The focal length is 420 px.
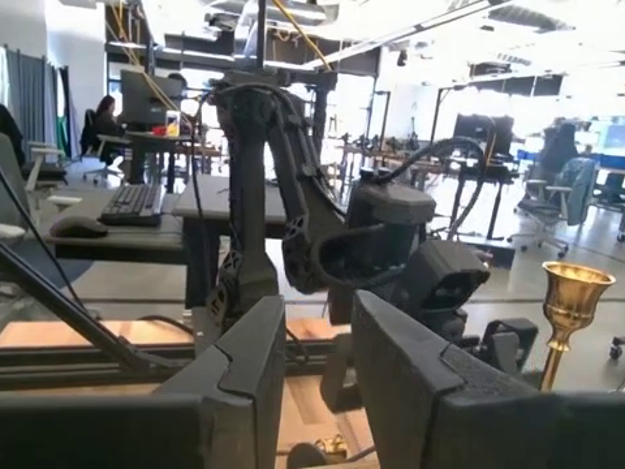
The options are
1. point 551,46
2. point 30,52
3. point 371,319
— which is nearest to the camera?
point 371,319

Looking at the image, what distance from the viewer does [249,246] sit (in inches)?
22.07

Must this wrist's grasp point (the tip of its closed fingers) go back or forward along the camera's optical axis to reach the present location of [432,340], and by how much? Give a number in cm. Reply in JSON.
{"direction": "back", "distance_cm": 3.1}

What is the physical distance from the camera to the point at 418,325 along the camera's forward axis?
85 mm

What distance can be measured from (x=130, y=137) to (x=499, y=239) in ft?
11.88

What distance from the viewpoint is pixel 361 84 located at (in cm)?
515.6

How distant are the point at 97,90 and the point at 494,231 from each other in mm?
4722

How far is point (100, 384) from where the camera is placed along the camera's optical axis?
0.54 m

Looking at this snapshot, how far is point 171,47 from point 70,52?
3.755 ft

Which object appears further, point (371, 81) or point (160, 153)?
point (371, 81)

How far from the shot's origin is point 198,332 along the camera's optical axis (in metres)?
0.66

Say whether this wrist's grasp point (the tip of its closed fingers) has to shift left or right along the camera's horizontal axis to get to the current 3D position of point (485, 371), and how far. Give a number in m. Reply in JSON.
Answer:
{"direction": "right", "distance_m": 0.025}

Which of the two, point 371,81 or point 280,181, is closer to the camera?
point 280,181

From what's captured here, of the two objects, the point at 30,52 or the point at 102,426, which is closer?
the point at 102,426

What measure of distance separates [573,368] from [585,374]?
0.228ft

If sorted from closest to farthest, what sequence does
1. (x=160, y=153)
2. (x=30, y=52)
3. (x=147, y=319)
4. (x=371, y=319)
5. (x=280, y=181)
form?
(x=371, y=319) → (x=280, y=181) → (x=147, y=319) → (x=160, y=153) → (x=30, y=52)

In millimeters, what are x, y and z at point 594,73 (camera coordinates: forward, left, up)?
(5051, -3227, 1848)

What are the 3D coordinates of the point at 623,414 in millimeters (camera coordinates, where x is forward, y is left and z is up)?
(37, -26, -15)

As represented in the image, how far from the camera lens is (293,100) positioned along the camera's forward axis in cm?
49.4

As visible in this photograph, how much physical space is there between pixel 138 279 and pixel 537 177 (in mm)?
4266

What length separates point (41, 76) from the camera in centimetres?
457.9

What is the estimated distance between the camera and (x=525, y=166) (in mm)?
5004

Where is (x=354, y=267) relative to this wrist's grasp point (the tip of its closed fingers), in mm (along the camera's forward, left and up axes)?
(281, -36, -11)

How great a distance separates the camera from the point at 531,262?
430.4 cm

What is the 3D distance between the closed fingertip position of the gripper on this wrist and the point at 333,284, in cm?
28.9

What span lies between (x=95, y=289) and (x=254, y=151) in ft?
8.03

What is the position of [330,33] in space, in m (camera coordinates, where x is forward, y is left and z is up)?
(5.217, -0.208, 2.484)
